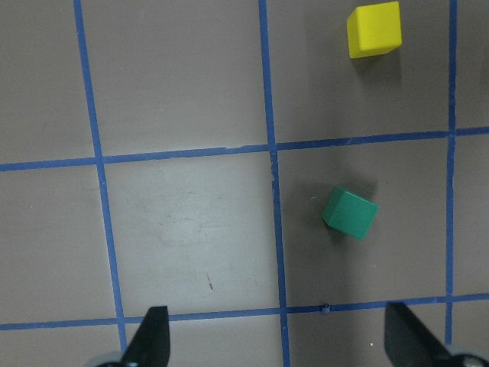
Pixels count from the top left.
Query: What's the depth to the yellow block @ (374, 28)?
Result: Approx. 41.3 cm
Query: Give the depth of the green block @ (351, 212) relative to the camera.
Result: Approx. 44.5 cm
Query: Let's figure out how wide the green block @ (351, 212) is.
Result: Approx. 6.3 cm
